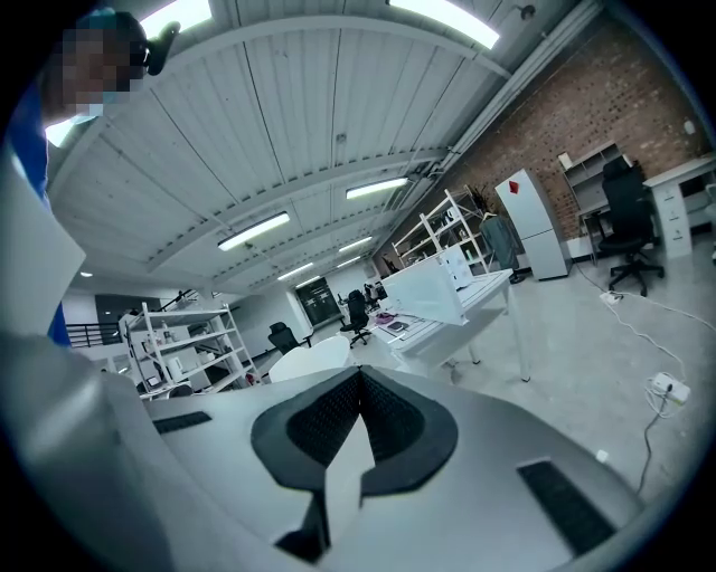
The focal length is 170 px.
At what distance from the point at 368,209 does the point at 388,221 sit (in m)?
0.88

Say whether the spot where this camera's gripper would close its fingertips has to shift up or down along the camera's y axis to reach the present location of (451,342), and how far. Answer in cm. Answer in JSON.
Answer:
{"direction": "down", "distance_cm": 25.5}

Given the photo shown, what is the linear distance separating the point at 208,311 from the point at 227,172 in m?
2.35

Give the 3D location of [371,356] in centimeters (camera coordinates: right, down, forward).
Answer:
(19.6, 121.0, 263.7)

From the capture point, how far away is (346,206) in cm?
365.9

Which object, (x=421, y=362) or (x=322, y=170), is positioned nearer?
(x=421, y=362)

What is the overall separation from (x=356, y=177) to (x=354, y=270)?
280.3 cm

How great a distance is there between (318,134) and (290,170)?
2.036ft

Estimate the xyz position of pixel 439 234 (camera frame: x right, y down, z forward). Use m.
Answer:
(1.715, -1.071, 3.399)

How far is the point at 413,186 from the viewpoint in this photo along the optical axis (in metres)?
3.36

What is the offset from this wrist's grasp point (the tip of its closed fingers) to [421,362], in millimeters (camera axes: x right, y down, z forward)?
(262, 278, 538)

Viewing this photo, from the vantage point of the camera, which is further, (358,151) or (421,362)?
(358,151)

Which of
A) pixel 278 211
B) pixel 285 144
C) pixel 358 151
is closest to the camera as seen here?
pixel 285 144

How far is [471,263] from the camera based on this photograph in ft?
9.36

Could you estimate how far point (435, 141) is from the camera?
2440mm

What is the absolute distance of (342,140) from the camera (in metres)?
1.84

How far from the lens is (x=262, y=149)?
1.44m

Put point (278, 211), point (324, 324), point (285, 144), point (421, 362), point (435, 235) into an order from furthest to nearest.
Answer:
point (324, 324)
point (435, 235)
point (278, 211)
point (285, 144)
point (421, 362)

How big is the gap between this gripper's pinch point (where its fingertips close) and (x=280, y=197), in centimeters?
262.9

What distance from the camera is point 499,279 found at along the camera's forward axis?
73.4cm

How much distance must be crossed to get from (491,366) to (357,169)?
118.19 inches

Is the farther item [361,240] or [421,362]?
[361,240]

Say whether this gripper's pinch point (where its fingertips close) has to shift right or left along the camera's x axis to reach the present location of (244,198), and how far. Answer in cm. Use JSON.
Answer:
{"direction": "left", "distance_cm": 163.0}

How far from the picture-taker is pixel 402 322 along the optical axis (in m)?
0.88

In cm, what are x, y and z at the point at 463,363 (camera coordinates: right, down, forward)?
(97.5, 75.8, 135.9)

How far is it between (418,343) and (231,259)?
416.7 centimetres

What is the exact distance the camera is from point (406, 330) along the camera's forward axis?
76.3 cm
